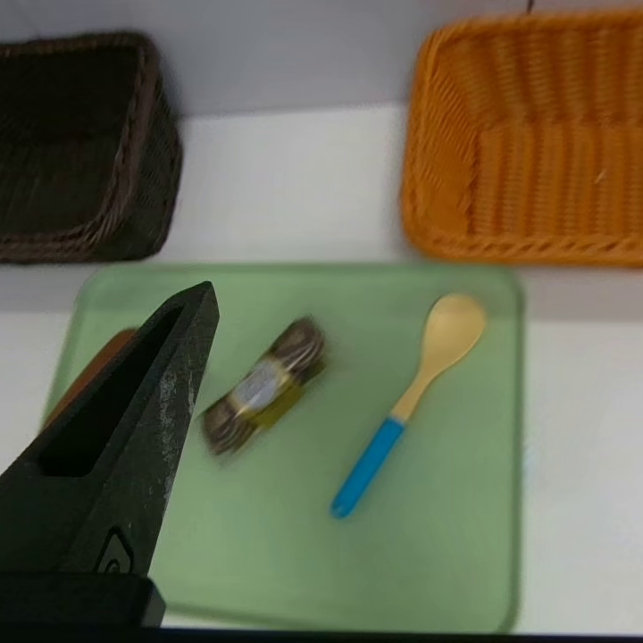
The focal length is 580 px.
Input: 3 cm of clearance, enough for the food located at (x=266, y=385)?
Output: no
